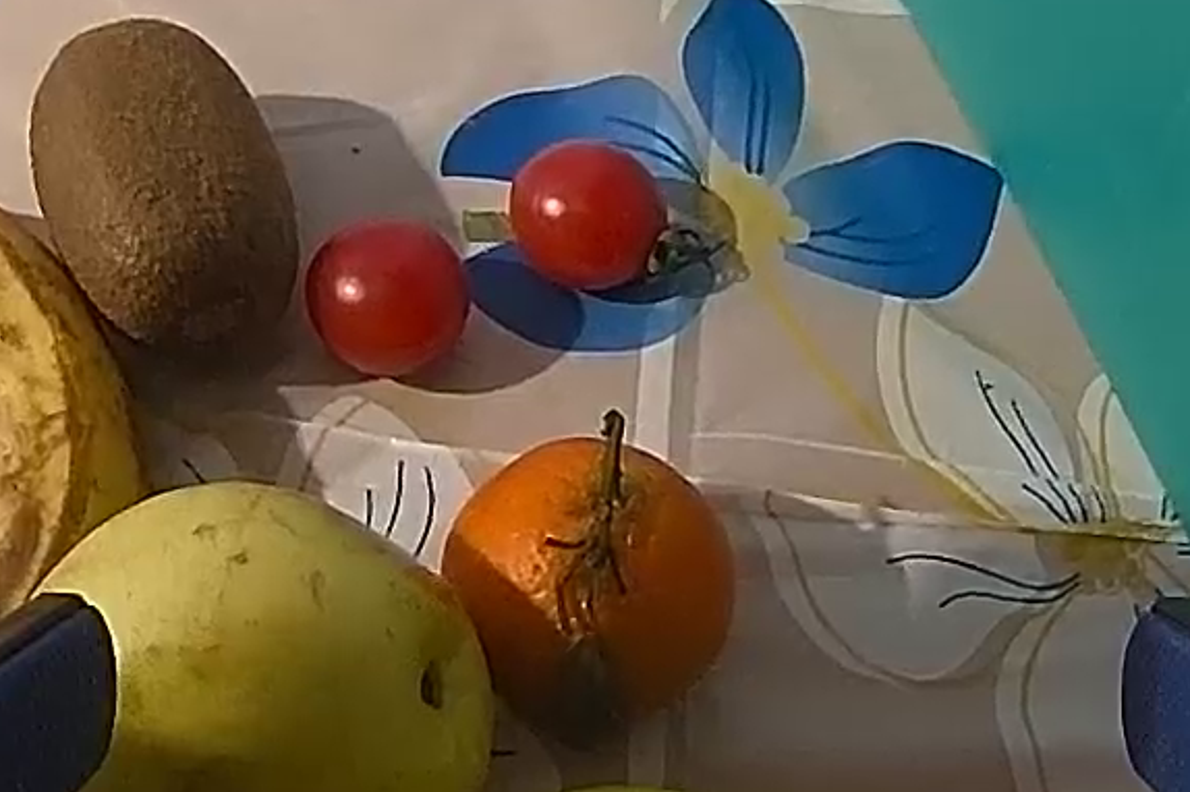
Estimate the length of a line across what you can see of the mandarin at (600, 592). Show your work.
Actual span: about 4.1 cm
Endpoints: (535, 447), (654, 710)
Span in the image = sqrt((654 - 535)^2 + (710 - 447)^2) = 289 px
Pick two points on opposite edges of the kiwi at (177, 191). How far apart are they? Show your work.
Actual span: about 4.2 cm
Endpoints: (48, 235), (282, 156)
Span in the image = sqrt((282 - 48)^2 + (235 - 156)^2) = 247 px
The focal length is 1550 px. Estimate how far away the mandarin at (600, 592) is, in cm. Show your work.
Depth = focal length * actual span / span in the image = 1550 * 4.1 / 289 = 22.0 cm
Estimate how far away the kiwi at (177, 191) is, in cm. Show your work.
Depth = focal length * actual span / span in the image = 1550 * 4.2 / 247 = 26.4 cm
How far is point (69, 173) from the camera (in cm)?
25.1
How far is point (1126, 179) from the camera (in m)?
0.251
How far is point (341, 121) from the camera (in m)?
0.302
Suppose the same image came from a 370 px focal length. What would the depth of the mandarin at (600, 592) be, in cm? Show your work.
Depth = focal length * actual span / span in the image = 370 * 4.1 / 289 = 5.2 cm
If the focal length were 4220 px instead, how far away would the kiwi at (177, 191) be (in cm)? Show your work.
Depth = focal length * actual span / span in the image = 4220 * 4.2 / 247 = 71.8 cm
